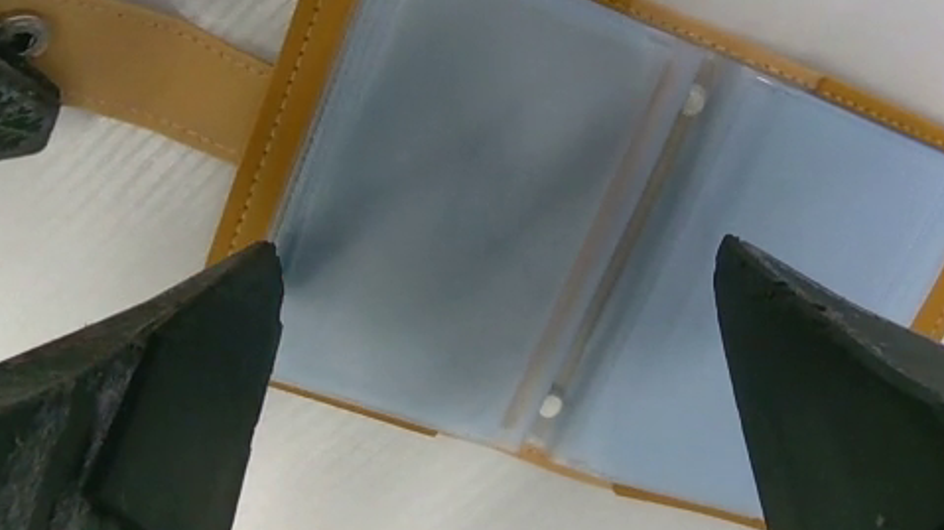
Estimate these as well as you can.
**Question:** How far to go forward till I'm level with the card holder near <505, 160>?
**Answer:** I'd say 1.6 cm.

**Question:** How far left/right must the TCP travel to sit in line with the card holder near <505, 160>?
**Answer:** Close to 0.1 cm right.

